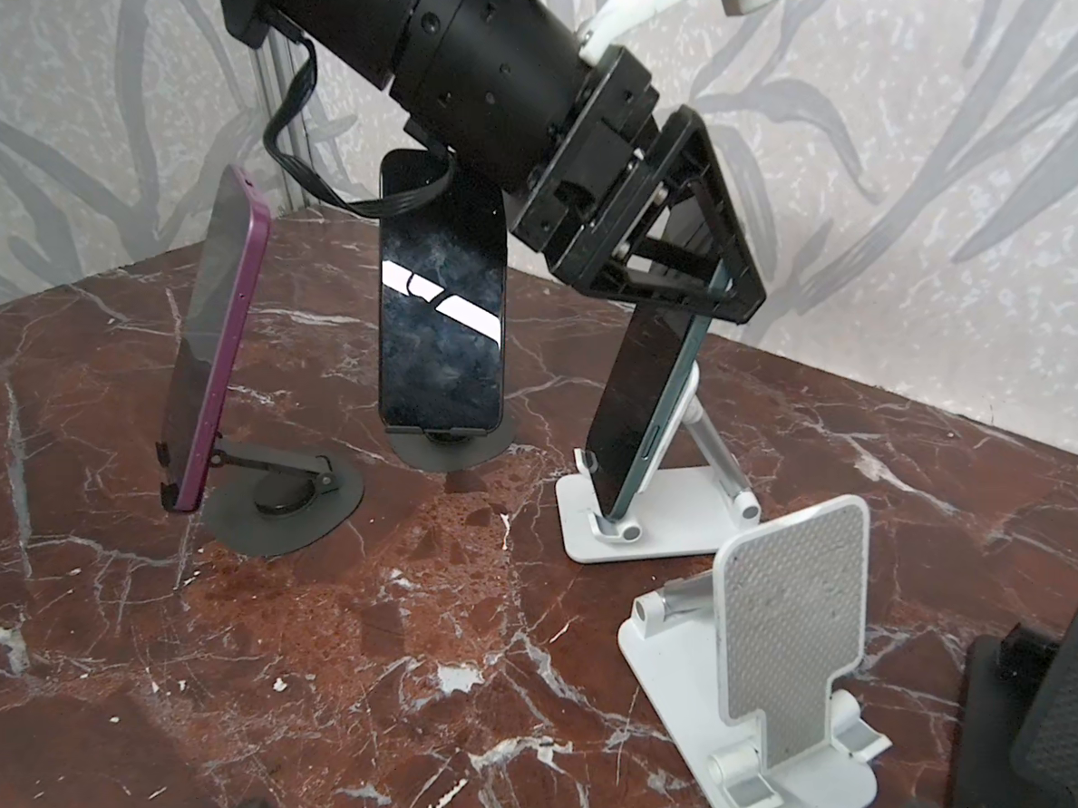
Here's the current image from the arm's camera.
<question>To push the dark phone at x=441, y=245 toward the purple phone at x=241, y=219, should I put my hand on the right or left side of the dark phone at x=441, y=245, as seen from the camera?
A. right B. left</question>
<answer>A. right</answer>
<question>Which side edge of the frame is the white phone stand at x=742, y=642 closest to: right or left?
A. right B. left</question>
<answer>A. right</answer>
